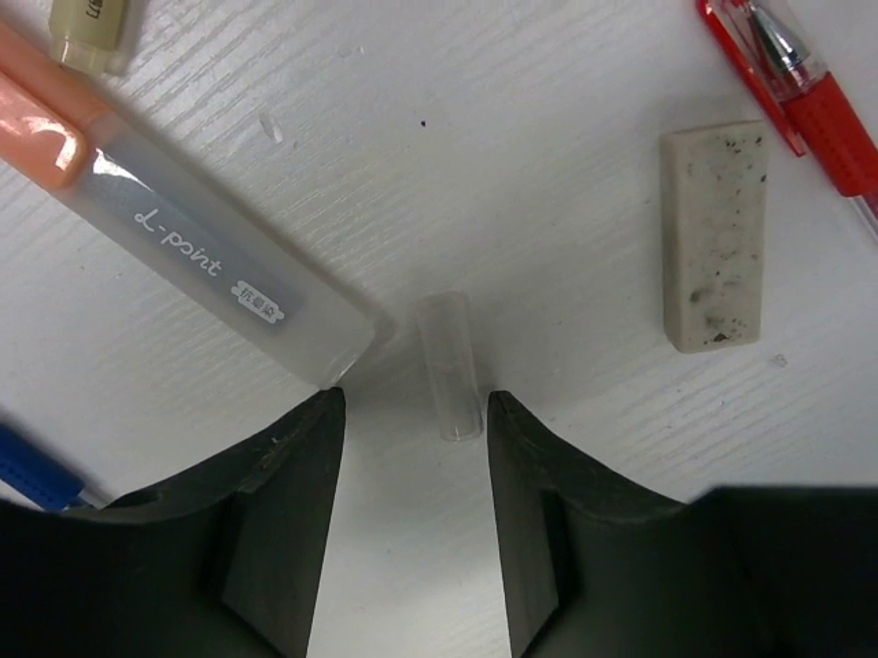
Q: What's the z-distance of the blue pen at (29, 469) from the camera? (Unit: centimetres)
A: 14.8 cm
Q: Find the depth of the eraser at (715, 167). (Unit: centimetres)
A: 12.0 cm
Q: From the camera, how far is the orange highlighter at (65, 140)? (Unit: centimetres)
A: 10.8 cm
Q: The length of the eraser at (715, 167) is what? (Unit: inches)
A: 2.1 in
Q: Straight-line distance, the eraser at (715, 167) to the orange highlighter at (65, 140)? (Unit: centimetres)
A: 13.9 cm
